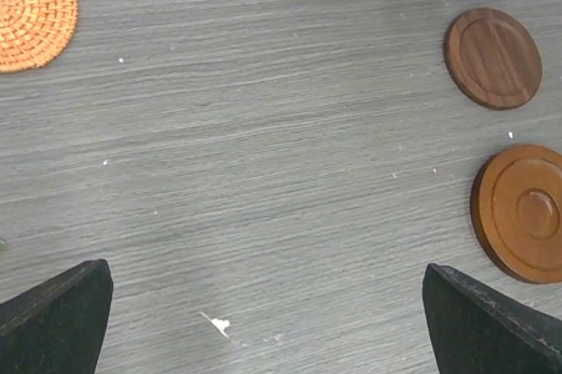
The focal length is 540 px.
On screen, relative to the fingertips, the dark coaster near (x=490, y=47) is higher.
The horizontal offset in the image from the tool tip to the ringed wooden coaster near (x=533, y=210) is 20.5 cm to the right.
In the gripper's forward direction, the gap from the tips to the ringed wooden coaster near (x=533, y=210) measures 18.2 cm.
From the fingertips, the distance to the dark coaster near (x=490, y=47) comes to 37.3 cm.
